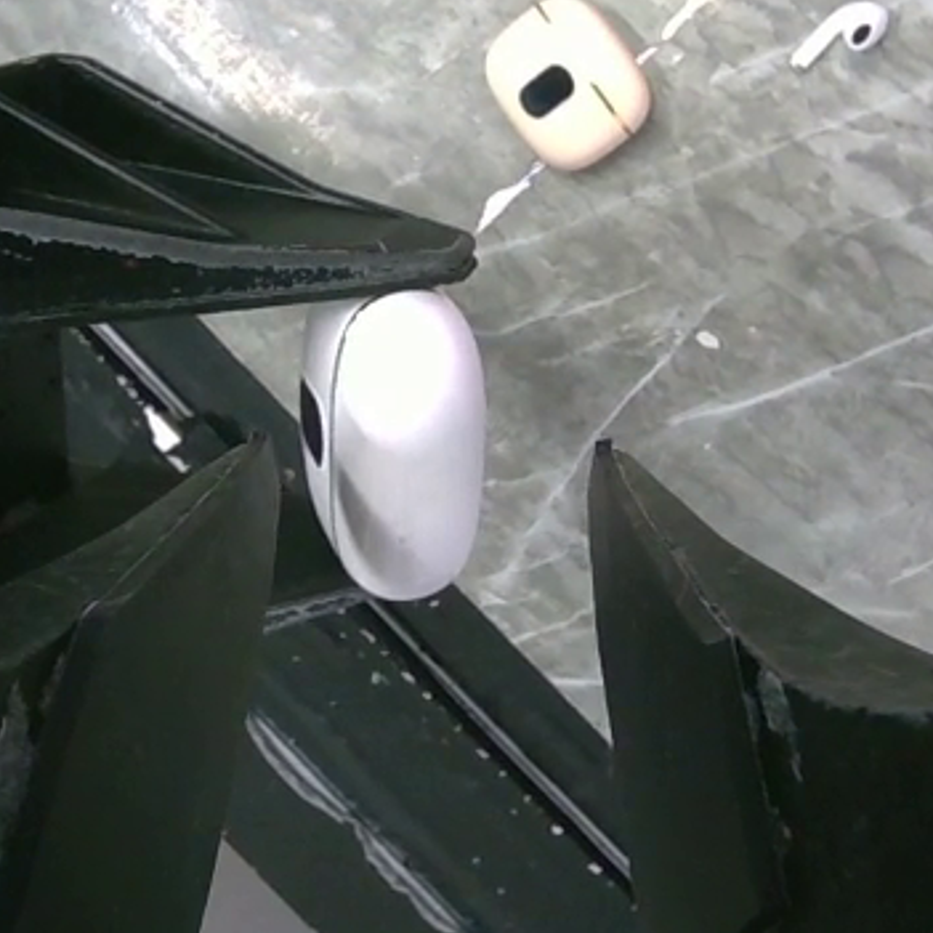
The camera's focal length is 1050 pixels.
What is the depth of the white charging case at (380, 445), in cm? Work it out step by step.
True size: about 2.9 cm
Endpoints: (304, 445), (482, 445)
Apparent size = 482 - 304 = 178 px
Depth = focal length * true size / apparent size = 1050 * 2.9 / 178 = 17.1 cm
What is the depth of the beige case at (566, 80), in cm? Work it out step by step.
True size: about 5.3 cm
Endpoints: (518, 17), (616, 146)
Apparent size = sqrt((616 - 518)^2 + (146 - 17)^2) = 162 px
Depth = focal length * true size / apparent size = 1050 * 5.3 / 162 = 34.4 cm
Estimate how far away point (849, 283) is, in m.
0.352
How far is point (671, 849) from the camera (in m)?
0.087
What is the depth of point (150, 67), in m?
0.397
